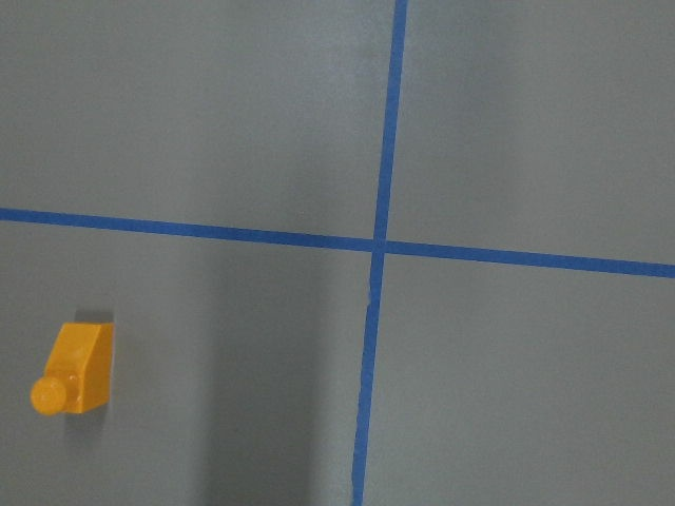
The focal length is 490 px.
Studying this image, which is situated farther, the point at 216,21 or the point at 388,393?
the point at 216,21

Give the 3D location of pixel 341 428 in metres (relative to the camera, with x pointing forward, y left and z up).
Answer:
(0.374, -0.002, -0.136)

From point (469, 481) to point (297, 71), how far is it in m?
0.346

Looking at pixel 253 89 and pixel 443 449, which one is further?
pixel 253 89

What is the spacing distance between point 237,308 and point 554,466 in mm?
267

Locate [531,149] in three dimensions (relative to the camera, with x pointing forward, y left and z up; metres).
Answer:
(0.378, -0.149, 0.079)

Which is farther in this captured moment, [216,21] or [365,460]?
[216,21]

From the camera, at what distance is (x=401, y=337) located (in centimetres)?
37.6

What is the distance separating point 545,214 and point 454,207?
7.0 centimetres

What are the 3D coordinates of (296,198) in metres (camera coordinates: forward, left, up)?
(0.388, 0.033, 0.042)

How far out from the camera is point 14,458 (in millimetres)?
389

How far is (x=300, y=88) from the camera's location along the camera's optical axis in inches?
15.49

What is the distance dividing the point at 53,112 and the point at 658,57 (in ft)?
1.603

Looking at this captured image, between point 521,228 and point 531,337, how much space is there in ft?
0.275

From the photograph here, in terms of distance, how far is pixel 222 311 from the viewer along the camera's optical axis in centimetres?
38.6

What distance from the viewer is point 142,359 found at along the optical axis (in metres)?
0.388

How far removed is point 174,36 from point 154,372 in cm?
27.5

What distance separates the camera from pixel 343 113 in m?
0.390

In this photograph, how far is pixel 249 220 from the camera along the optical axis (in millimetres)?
389

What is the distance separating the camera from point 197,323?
0.387m

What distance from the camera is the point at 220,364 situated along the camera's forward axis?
383 mm
